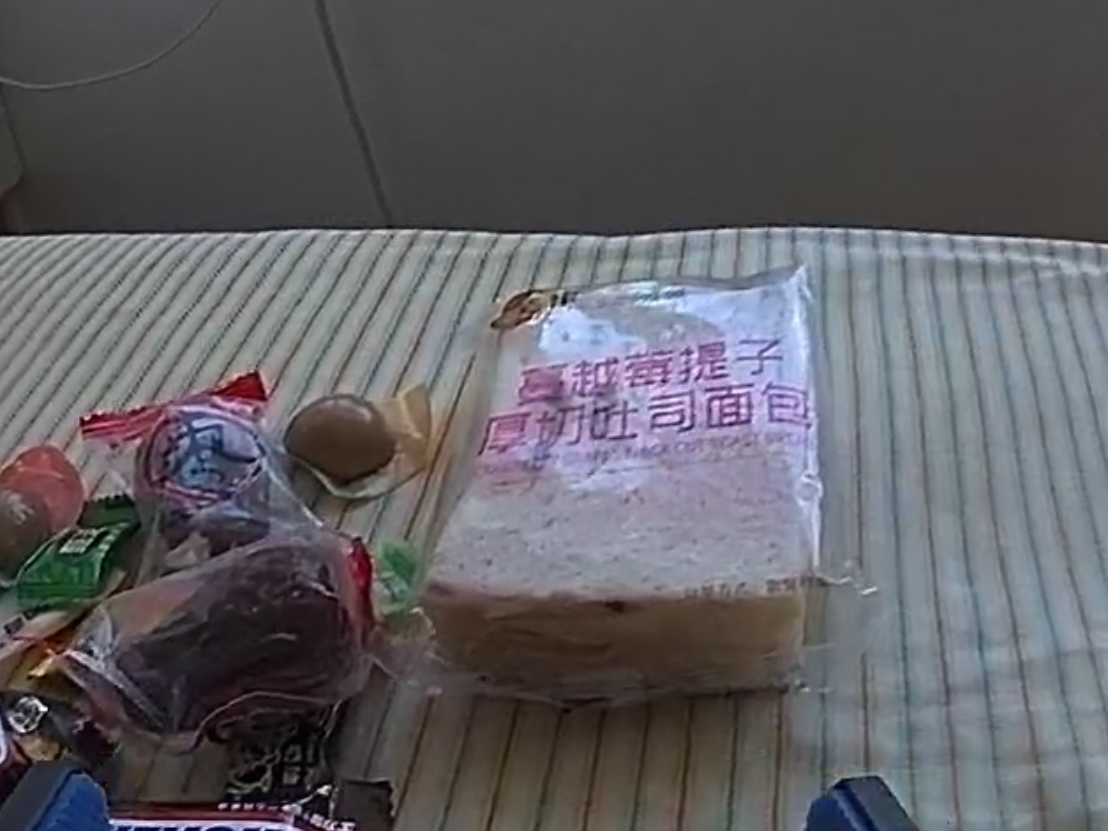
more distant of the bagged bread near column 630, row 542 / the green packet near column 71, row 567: the green packet
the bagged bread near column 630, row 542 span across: 7.8cm
